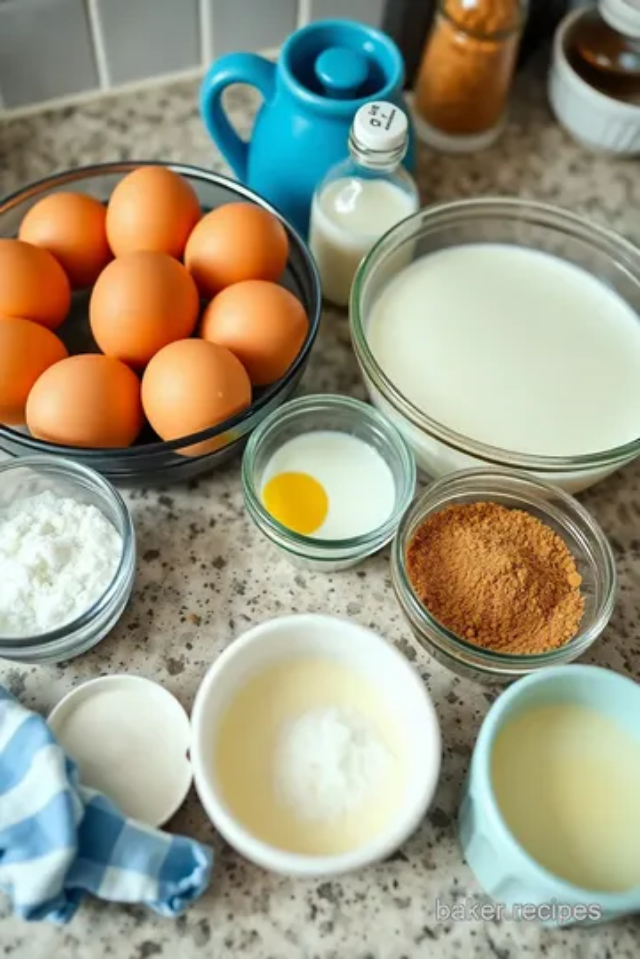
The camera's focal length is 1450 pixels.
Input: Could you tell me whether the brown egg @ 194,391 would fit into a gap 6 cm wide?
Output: yes
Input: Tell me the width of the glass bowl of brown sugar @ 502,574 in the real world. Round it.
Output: approximately 9 cm
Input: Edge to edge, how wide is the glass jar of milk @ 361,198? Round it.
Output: approximately 4 cm
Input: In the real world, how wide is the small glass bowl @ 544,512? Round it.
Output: approximately 9 cm
